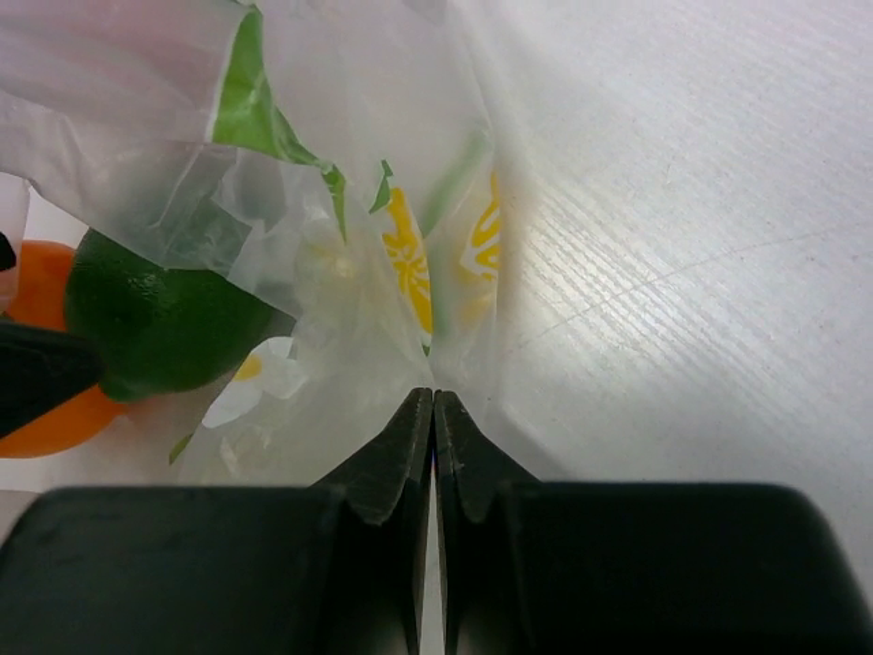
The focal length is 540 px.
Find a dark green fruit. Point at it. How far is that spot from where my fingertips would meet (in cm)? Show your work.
Where the fingertips would meet: at (431, 400), depth ≈ 14.9 cm
Dark green fruit: at (165, 321), depth ≈ 18.5 cm
Ahead = object depth - fingertip depth = 18.5 - 14.9 = 3.6 cm
Right of the fingertips ≈ -9.2 cm
Down from the fingertips ≈ -2.2 cm
Straight-line distance = √(ahead² + right² + down²) = √(3.6² + (-9.2)² + (-2.2)²) = 10.1 cm
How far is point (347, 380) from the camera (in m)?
0.19
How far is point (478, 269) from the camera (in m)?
0.18
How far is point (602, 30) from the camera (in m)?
0.18
